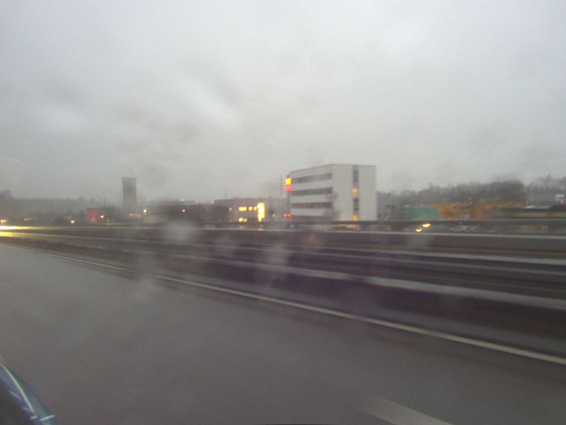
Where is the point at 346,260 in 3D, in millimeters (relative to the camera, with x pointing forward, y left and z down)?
(6249, -1144, 837)

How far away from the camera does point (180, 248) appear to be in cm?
1009

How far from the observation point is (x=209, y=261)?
1037 centimetres

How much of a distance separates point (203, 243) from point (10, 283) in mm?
4652

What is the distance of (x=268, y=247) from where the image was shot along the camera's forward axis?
877 cm

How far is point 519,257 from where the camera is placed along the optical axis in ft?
15.5

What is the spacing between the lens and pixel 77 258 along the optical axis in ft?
46.8

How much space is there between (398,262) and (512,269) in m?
1.62

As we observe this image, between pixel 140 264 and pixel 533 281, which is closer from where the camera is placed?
pixel 533 281

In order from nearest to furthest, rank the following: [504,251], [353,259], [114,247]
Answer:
[504,251] < [353,259] < [114,247]

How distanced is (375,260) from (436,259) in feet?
3.47

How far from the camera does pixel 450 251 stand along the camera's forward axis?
17.6 ft

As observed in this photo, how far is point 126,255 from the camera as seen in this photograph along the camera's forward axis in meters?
13.5

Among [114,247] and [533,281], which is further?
[114,247]

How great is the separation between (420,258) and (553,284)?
2107 mm

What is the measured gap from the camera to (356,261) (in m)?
6.14

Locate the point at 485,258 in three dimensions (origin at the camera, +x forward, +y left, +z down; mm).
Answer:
(5317, -3136, 692)

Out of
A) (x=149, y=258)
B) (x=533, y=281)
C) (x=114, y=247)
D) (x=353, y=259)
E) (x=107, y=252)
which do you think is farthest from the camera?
(x=107, y=252)

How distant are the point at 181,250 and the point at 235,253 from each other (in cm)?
244

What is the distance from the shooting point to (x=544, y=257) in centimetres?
471

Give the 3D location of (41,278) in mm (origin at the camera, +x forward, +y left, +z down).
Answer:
(9369, 6196, 1639)

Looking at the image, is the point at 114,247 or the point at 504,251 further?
the point at 114,247

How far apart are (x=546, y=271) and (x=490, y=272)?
629 mm
